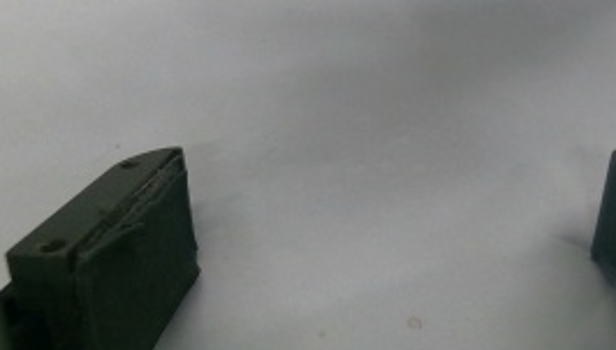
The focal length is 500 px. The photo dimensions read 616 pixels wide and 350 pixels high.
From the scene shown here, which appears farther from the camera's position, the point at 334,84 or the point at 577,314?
the point at 334,84

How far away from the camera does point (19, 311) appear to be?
6.6cm

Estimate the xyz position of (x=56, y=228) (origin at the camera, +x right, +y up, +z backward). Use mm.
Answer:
(-32, -7, -69)

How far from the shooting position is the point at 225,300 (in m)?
0.09

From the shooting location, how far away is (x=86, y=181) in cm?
10.5

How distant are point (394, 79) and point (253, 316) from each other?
0.201 feet

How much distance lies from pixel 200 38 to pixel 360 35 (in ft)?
0.13

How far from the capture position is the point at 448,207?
4.02 inches

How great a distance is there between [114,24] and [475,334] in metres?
0.11

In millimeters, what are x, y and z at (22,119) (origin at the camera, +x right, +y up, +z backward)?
(-60, 12, -113)

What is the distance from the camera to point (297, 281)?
99 mm

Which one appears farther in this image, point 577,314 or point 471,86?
point 471,86

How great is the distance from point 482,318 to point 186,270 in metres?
0.06

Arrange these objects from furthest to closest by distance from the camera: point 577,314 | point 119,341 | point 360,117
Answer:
1. point 360,117
2. point 577,314
3. point 119,341

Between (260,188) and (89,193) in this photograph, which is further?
(260,188)

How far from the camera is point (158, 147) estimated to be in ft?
0.35

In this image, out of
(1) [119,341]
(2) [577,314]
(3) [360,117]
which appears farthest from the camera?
(3) [360,117]

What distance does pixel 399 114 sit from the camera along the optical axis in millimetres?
113

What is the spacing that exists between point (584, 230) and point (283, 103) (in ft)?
0.23

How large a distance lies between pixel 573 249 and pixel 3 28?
13.7 centimetres

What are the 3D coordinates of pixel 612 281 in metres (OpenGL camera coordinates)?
(0.058, -0.020, -0.089)

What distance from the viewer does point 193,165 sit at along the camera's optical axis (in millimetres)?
108

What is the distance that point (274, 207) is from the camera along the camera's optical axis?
106 mm
